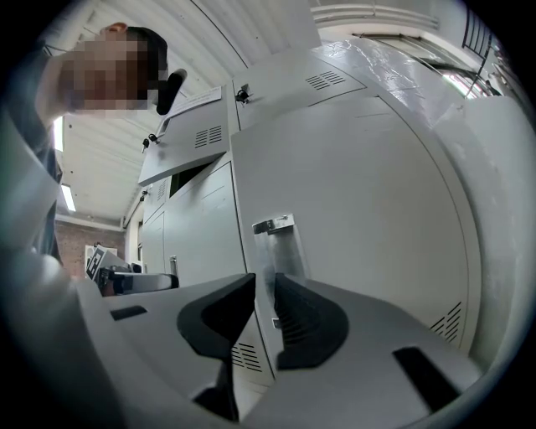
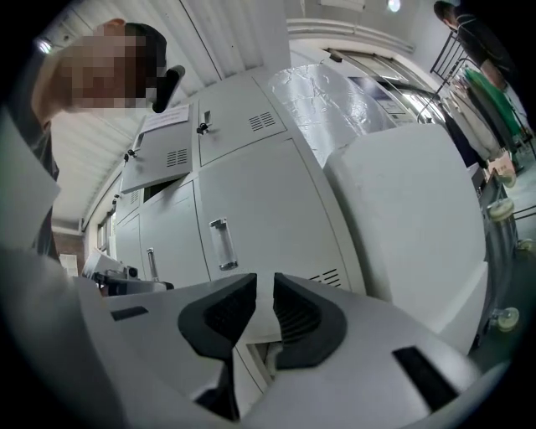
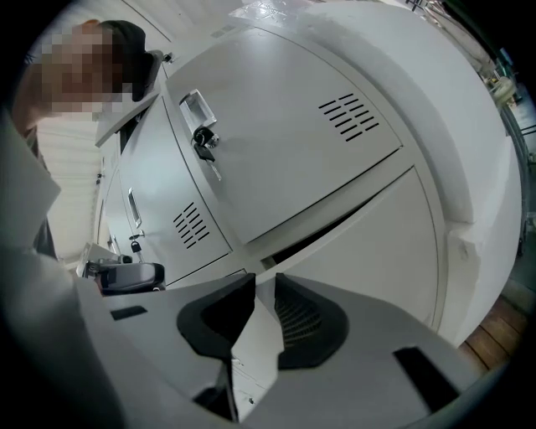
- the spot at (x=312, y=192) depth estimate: 5 inches.
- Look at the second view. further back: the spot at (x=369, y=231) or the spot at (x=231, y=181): The spot at (x=231, y=181).
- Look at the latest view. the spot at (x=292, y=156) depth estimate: 5 inches.
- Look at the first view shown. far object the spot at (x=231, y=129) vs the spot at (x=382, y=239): The spot at (x=231, y=129).
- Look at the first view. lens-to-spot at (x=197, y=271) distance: 8 inches.
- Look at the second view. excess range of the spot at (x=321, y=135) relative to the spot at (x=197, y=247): 3 inches.
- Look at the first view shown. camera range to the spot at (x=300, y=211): 6 inches.
